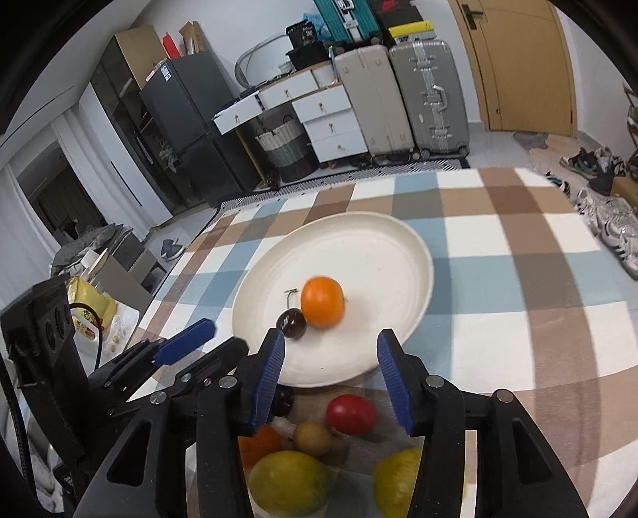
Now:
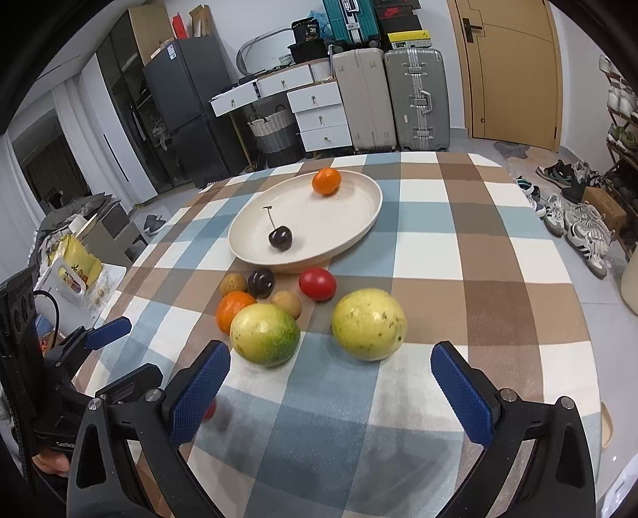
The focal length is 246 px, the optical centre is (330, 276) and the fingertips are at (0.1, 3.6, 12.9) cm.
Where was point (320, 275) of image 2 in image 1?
[353, 407]
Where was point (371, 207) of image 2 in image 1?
[417, 278]
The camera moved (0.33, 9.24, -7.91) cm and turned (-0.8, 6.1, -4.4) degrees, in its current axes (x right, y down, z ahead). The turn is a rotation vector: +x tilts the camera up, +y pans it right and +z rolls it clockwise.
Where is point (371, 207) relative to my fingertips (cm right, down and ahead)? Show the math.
Match in image 1: (417, 278)
Lens distortion: small
Without the rotation = (417, 278) rotated by (0.8, -6.1, 4.4) degrees = (388, 280)
Shift in y = 280 - 207 = 73 px
Pixels from centre = 280 - 276 = 4 px
Depth = (focal length * move down - pixels from centre * move ahead) / shift = (246 * 9.24 - 4 * (-7.91)) / 73 = (2273.04 - (-31.64)) / 73 = 2304.68 / 73 = 31.6 cm
Right of the camera: about 5.5 cm
Down from the camera: about -9.2 cm
Offset = (right, down, depth) - fingertips = (5.5, -9.2, 31.6) - (0.1, 3.6, 12.9) = (5.4, -12.8, 18.7) cm
Is that point where the fingertips would close? no
